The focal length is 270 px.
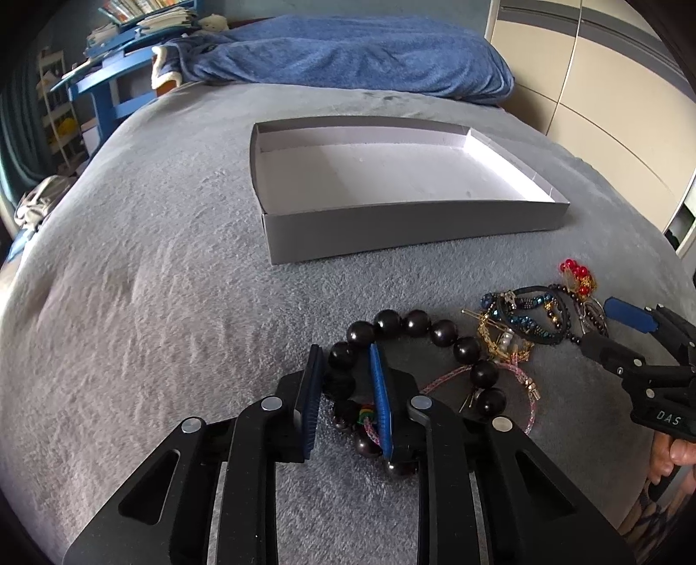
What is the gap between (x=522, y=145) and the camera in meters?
0.47

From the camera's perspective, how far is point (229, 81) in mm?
647

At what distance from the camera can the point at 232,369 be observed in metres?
0.11

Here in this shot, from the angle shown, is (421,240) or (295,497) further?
(421,240)

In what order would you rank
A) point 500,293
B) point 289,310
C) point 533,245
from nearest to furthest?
1. point 289,310
2. point 500,293
3. point 533,245

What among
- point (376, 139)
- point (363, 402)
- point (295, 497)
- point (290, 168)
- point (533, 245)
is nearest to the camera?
point (295, 497)

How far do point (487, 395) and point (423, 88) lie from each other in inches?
39.99

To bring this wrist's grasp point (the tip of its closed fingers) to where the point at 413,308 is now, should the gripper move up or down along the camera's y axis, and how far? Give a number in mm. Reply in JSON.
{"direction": "up", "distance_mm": 23}

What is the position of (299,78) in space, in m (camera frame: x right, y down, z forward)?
(-0.161, -0.698, 0.688)

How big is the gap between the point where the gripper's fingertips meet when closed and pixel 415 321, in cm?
3.8

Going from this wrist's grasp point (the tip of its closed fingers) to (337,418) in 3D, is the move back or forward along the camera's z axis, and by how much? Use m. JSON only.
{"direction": "back", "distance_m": 0.031}

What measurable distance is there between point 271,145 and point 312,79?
699 millimetres

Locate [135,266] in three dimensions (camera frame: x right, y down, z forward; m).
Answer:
(-0.150, -0.015, 0.145)

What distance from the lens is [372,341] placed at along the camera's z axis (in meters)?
0.12

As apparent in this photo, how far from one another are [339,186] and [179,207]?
0.462ft

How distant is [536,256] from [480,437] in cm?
19.2

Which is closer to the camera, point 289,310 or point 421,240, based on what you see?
point 289,310

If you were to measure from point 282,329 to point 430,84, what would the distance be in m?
1.02

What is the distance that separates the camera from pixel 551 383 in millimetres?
115

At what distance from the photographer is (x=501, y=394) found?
0.333 ft

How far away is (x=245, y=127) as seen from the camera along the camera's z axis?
0.33m

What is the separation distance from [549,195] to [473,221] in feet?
0.50

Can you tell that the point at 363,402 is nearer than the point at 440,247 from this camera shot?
Yes

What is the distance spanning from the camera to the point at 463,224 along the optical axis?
171 millimetres

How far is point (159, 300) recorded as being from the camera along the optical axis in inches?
5.18

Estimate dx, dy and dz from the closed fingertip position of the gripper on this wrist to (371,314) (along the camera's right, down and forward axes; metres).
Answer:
(0.013, -0.020, 0.009)

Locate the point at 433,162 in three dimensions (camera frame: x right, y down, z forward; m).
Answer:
(0.098, -0.143, 0.274)
